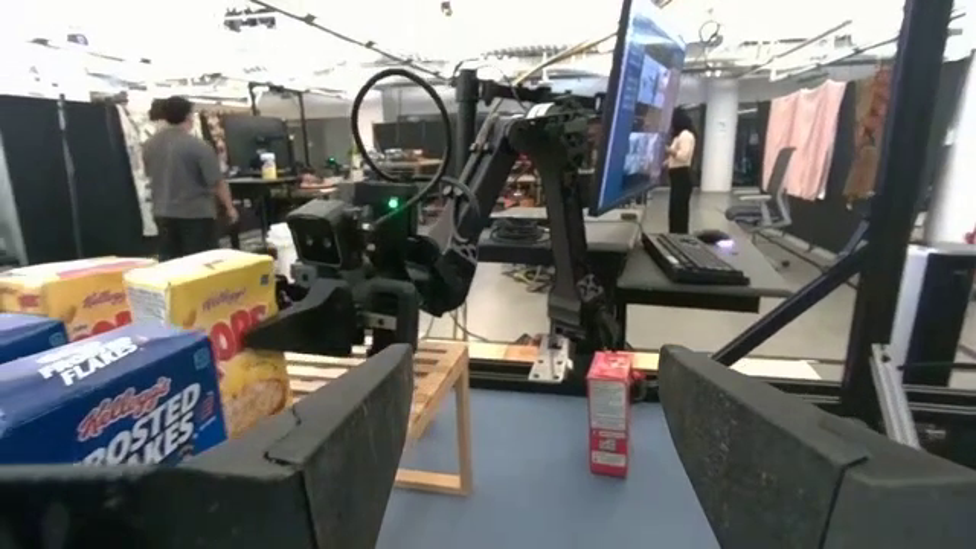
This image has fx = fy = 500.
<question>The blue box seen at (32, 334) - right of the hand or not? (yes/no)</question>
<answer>no</answer>
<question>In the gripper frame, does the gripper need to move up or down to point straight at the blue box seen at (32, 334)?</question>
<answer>down</answer>
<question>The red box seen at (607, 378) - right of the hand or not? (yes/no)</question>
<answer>yes</answer>
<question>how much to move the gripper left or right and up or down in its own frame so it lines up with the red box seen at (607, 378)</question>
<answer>right 11.0 cm and down 22.1 cm</answer>
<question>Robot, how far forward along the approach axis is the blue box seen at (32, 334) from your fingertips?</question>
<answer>8.7 cm</answer>
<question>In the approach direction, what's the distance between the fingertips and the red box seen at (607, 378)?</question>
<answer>35.7 cm</answer>
